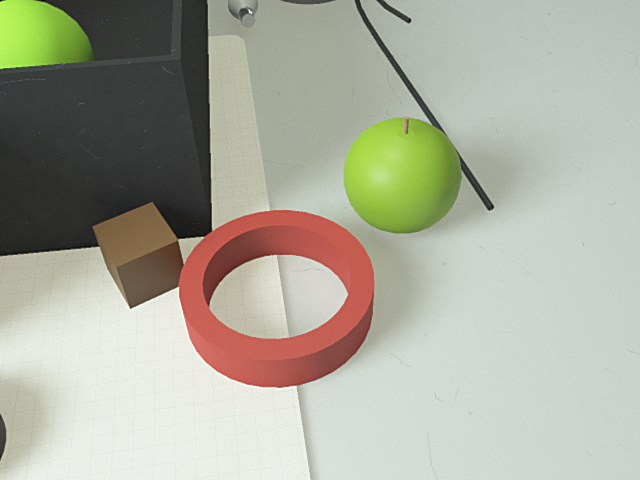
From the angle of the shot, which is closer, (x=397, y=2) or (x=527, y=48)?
(x=527, y=48)

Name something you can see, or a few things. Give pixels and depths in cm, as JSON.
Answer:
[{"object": "block", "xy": [140, 254], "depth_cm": 37.1}]

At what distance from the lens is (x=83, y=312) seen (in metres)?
0.389

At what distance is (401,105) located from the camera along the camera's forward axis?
515 millimetres

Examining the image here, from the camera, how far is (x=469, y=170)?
1.507ft

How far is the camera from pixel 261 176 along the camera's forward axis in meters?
0.462

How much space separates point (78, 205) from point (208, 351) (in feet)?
0.380

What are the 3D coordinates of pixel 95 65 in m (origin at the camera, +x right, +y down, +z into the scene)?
(-0.105, -0.081, 0.337)

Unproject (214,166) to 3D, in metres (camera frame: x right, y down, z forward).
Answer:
(-0.068, -0.048, 0.469)

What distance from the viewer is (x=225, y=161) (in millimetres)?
473

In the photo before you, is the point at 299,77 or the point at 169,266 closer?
the point at 169,266

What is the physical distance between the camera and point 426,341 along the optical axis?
37.5 cm

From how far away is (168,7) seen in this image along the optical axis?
60.5 centimetres

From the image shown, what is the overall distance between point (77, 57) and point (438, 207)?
8.48 inches

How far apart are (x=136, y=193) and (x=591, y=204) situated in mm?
270

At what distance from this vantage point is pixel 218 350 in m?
0.345

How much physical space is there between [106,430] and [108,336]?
5.5 cm

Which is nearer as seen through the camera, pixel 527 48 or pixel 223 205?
pixel 223 205
